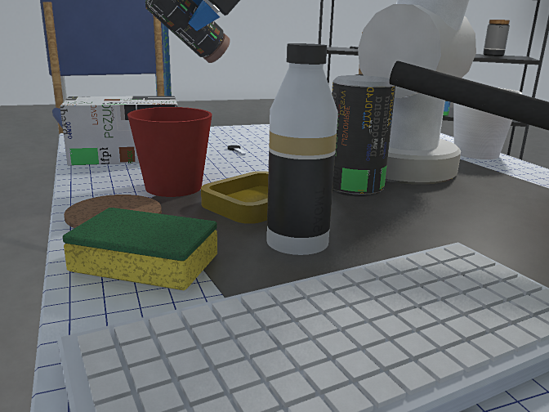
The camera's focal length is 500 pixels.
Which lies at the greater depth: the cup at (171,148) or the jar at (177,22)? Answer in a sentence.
Of the cup at (171,148) and the jar at (177,22), the one sitting further away is the jar.
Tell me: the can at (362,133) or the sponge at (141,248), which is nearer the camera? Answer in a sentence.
Depth-wise, of the can at (362,133) and the sponge at (141,248), the nearer is the sponge.
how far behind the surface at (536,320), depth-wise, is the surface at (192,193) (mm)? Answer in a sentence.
The depth gap between the surface at (536,320) and the farther surface at (192,193) is 241 mm.
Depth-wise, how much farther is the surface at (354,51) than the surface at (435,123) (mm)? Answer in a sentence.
The depth gap between the surface at (435,123) and the farther surface at (354,51) is 1337 mm.
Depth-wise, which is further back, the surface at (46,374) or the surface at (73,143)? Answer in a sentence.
Between the surface at (46,374) and the surface at (73,143), the greater distance from the camera belongs to the surface at (73,143).
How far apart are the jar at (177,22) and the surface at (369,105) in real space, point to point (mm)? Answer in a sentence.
Measured point to point, the jar at (177,22) and the surface at (369,105) are 429 mm apart.
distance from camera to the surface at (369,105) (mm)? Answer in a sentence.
The surface at (369,105) has a depth from the camera of 504 mm.
